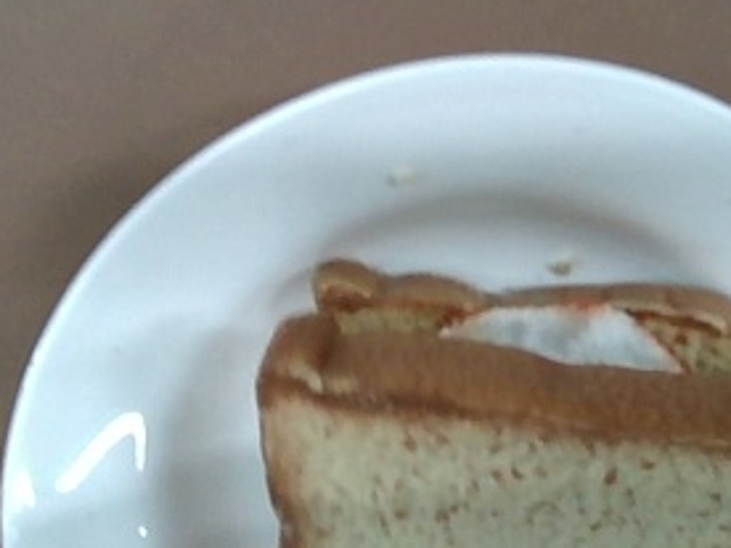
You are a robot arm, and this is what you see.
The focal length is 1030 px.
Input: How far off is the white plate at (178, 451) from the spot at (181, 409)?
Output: 0.5 inches
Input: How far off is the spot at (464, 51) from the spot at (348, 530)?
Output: 4.5 inches
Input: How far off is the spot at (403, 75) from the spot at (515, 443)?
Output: 3.1 inches
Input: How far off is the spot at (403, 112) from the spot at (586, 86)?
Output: 1.5 inches
